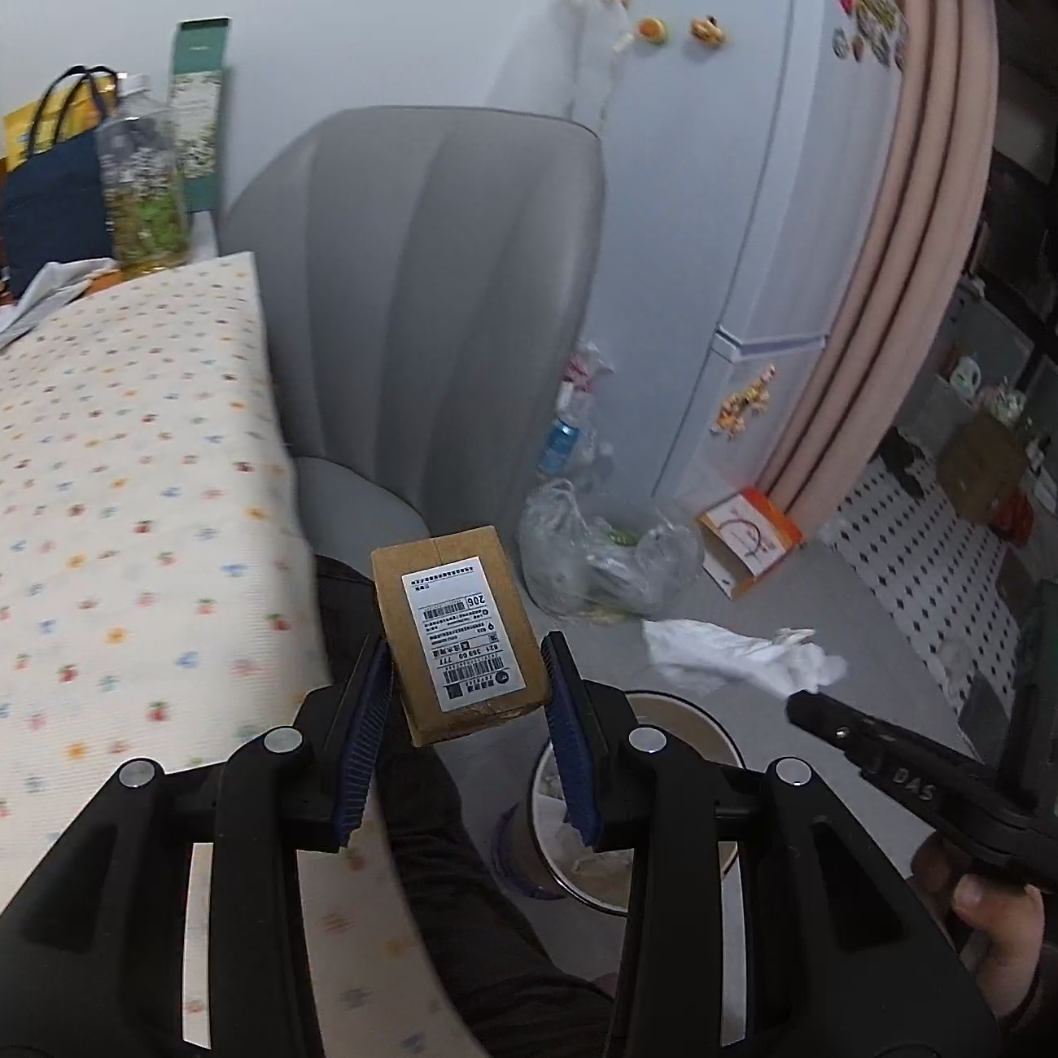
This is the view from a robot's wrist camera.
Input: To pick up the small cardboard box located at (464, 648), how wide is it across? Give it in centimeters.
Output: 3.1 centimeters
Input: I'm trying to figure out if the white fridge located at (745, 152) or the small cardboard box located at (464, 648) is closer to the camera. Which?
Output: The small cardboard box
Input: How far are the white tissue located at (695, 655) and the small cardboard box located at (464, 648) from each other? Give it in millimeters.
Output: 190 millimeters
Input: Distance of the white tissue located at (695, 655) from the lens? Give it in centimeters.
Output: 24.3 centimeters
